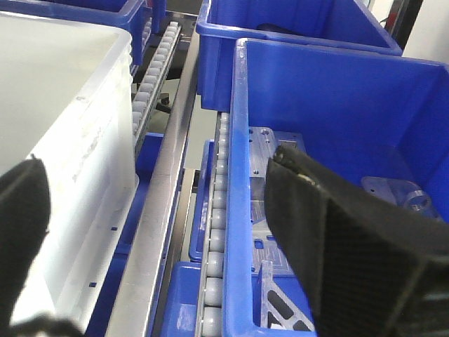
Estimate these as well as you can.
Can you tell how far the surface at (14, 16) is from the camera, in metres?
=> about 0.356 metres
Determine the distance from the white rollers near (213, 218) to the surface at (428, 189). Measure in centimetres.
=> about 35.3 centimetres
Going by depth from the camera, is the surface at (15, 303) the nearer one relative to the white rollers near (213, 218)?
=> yes
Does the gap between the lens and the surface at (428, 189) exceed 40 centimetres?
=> yes
